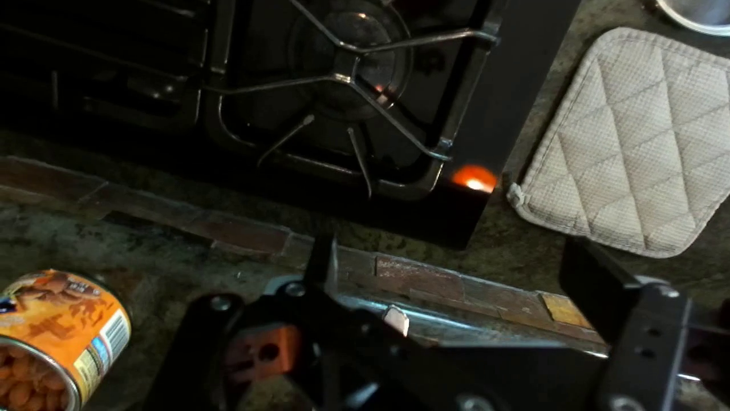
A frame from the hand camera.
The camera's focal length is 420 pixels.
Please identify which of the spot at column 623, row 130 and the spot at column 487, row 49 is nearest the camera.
spot at column 487, row 49

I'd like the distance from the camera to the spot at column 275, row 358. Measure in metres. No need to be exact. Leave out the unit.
0.12

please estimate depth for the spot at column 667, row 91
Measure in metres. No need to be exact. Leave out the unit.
0.39

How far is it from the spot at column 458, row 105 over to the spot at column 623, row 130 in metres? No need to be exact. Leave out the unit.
0.17

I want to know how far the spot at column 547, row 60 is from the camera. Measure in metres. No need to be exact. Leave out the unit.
0.37

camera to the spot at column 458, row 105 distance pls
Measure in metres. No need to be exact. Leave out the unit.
0.37

